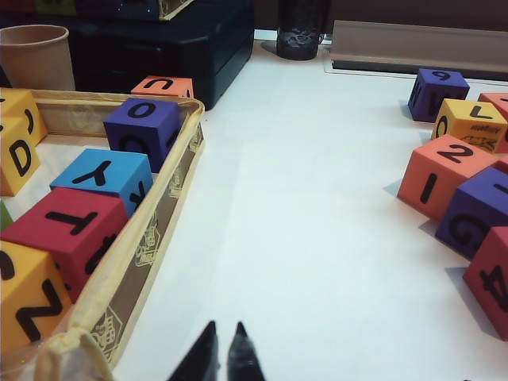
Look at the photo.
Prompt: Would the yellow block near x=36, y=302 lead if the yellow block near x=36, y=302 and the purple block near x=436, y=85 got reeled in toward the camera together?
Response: yes

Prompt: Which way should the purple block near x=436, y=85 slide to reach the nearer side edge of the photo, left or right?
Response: right

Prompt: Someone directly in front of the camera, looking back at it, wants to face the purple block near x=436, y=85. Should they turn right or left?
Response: left

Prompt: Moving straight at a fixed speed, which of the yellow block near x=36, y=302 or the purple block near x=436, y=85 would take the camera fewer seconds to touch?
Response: the yellow block

